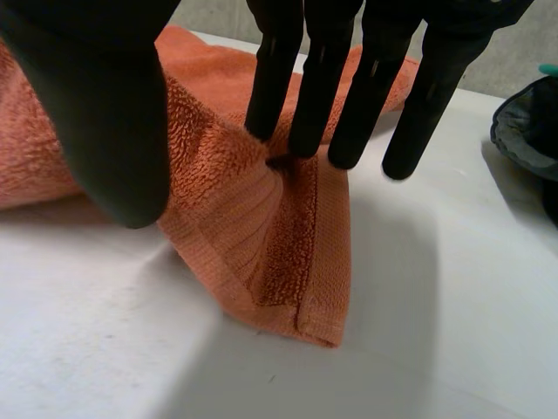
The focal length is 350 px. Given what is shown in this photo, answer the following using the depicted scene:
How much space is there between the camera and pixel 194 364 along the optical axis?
10.1cm

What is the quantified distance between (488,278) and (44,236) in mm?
188

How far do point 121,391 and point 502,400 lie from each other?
4.43 inches

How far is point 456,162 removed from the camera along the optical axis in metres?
0.257

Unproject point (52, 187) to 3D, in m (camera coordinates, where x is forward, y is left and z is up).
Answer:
(0.132, 0.086, 0.008)

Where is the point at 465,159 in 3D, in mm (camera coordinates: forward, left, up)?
(265, -147, 37)

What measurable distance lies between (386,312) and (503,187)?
0.163 meters

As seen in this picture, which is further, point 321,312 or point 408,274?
point 408,274

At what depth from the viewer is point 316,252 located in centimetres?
13.7

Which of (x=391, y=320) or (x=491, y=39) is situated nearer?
(x=391, y=320)

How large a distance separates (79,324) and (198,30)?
66.3 cm

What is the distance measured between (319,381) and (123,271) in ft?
0.258

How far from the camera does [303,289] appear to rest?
12.3 centimetres

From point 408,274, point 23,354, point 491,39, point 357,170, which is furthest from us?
point 491,39

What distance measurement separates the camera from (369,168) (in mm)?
228

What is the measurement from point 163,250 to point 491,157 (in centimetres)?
26.6

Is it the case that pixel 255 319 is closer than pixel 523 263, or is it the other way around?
pixel 255 319

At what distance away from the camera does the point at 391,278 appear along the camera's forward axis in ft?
0.469

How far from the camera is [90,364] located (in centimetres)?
9.7

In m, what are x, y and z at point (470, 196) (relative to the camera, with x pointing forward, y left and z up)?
(0.213, -0.122, 0.006)

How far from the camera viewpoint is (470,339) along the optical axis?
4.80 inches

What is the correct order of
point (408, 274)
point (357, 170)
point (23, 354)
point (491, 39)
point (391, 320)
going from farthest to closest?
point (491, 39) > point (357, 170) > point (408, 274) > point (391, 320) > point (23, 354)

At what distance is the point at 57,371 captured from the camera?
3.72 inches
